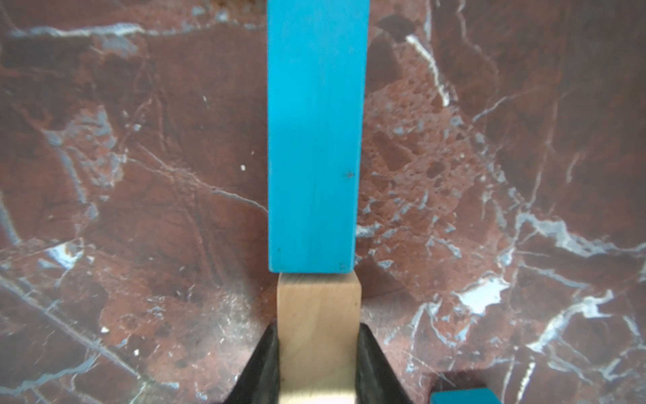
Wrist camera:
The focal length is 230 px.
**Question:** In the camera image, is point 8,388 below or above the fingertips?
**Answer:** Below

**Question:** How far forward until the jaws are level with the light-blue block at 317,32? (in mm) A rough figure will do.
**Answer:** 16 mm

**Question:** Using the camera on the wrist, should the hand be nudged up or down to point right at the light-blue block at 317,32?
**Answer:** Up

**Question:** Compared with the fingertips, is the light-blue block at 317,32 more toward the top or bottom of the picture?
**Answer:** Top

